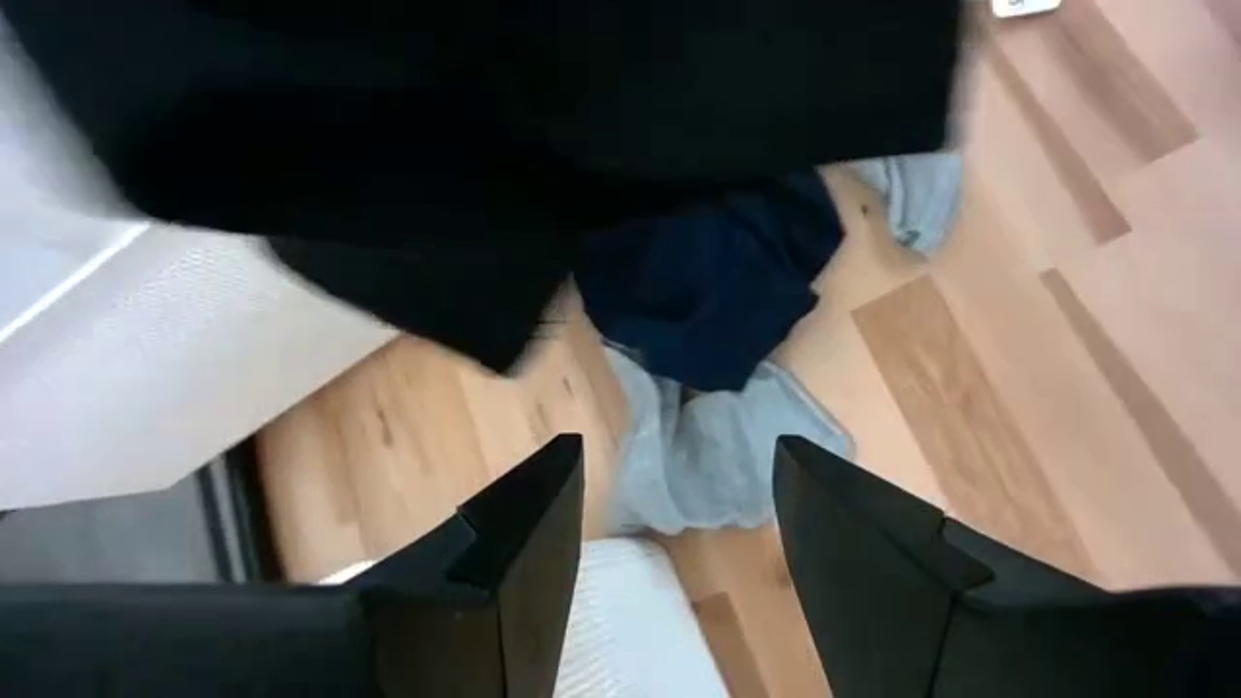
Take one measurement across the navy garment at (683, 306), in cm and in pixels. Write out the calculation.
Real span: about 13.4 cm
Edge pixels: (602, 331), (825, 263)
Span in pixels = sqrt((825 - 602)^2 + (331 - 263)^2) = 233 px
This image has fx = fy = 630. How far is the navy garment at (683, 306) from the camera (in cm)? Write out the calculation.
Depth = focal length * real span / span in pixels = 630 * 13.4 / 233 = 36.2 cm
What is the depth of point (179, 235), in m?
0.28
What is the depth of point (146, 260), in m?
0.28
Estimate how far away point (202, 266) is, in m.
0.30
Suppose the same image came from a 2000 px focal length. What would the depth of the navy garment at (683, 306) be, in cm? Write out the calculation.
Depth = focal length * real span / span in pixels = 2000 * 13.4 / 233 = 115.0 cm
